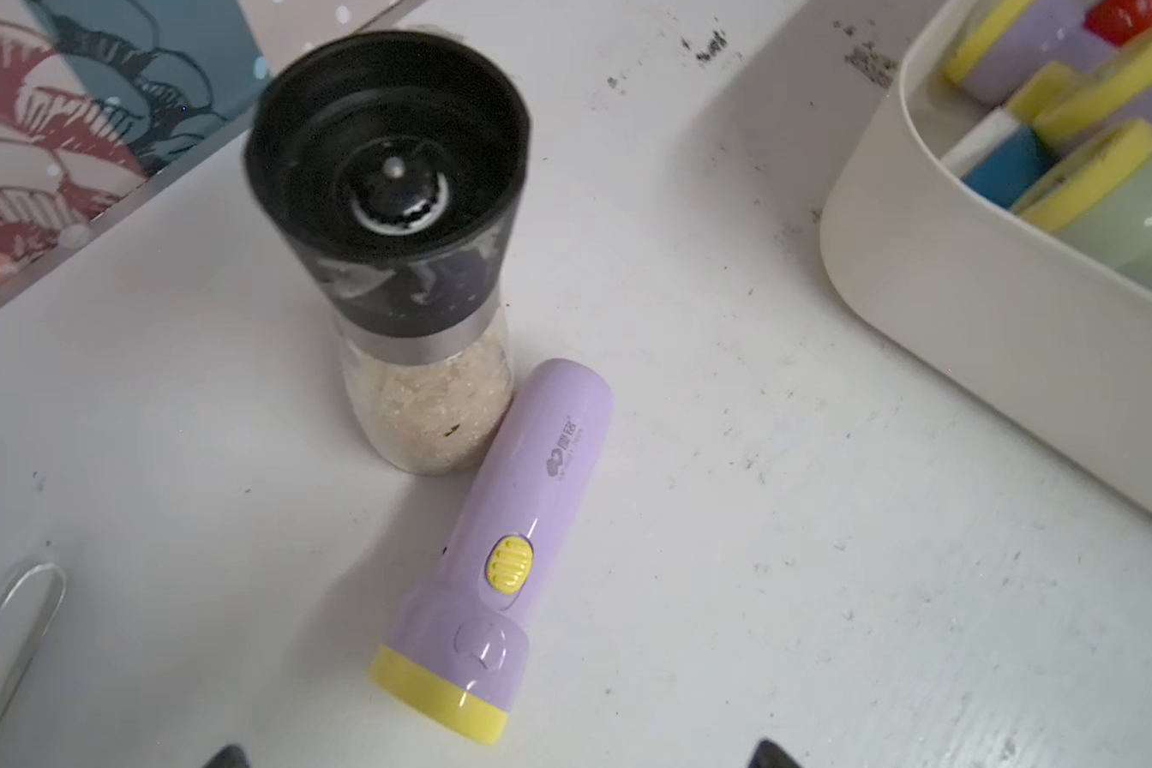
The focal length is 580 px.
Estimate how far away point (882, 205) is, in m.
0.21
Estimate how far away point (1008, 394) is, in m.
0.23
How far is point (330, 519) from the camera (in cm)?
22.5
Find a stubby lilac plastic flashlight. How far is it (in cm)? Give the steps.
Pixel: (450, 663)
Edges: (429, 717), (580, 365)
Span in the image = sqrt((580 - 429)**2 + (717 - 365)**2) = 383 px
Actual span ~ 11.7 cm
Distance from the camera = focal length * actual span / span in the image = 580 * 11.7 / 383 = 17.7 cm
